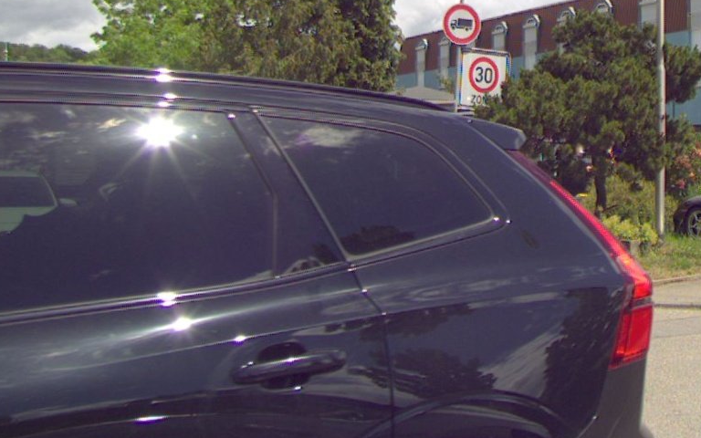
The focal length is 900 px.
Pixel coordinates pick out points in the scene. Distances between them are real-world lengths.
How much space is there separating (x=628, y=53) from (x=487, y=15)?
51443 mm

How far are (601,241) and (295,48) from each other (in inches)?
1053

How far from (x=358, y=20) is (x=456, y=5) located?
17.7 m

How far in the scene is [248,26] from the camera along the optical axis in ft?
101

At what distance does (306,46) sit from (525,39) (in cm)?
3305

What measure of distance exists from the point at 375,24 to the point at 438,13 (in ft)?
57.6

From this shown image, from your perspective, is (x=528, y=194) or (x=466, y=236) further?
(x=466, y=236)

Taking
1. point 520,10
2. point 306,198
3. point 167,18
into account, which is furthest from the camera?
point 520,10

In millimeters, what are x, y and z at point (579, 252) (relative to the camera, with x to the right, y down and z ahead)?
(610, 86, 2358)

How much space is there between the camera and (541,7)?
5678cm

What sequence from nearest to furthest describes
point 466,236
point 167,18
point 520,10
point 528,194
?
point 528,194 < point 466,236 < point 167,18 < point 520,10

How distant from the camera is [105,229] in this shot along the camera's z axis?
2.32 metres

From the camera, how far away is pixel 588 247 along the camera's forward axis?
8.33 ft

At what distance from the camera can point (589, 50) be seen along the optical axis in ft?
44.5

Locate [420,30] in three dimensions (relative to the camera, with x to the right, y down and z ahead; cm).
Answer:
(566, -1464, 7163)

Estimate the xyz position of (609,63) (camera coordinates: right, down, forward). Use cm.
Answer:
(356, -205, 1193)

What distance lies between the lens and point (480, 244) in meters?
2.53

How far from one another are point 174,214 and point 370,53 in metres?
29.2

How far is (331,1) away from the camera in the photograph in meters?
30.4

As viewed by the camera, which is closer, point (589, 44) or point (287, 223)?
point (287, 223)

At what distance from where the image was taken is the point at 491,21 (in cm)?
6144

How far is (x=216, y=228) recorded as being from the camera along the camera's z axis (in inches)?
89.2

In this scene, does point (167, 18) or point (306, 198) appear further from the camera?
point (167, 18)
